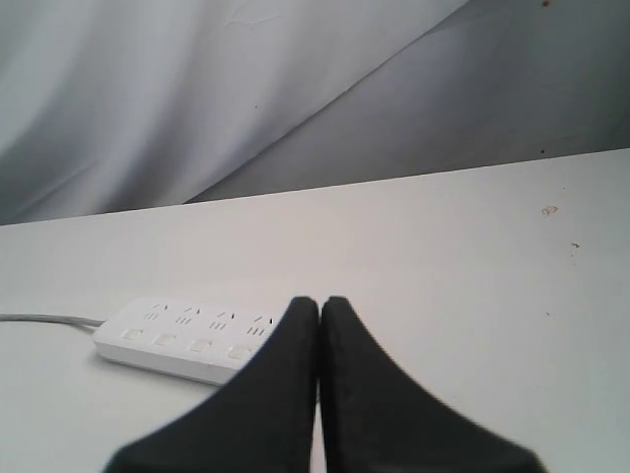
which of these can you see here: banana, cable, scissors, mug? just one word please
cable

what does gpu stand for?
graphics processing unit

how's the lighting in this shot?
it's soft and fairly even, with the backdrop dimmer toward the right.

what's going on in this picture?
a dark gripper points out over a pale tabletop where a white, corded block with square sections lies, with a grey curtain-like backdrop behind.

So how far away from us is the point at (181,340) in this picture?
441 mm

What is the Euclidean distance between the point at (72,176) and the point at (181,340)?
800 mm

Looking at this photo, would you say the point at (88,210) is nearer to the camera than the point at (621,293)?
no

